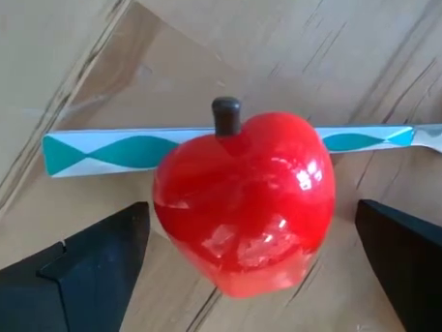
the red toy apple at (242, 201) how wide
5.0 centimetres
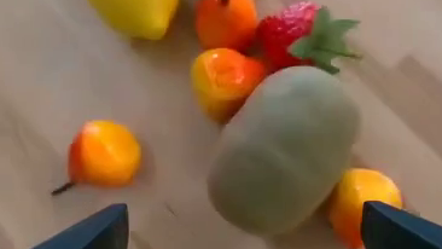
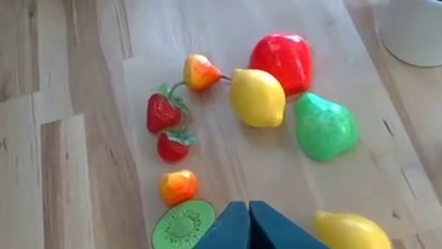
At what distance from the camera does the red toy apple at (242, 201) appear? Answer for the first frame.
8.1 centimetres
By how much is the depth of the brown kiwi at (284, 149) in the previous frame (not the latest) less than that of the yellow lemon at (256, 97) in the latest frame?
16.1 centimetres
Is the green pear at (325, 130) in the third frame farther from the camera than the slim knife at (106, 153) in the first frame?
yes
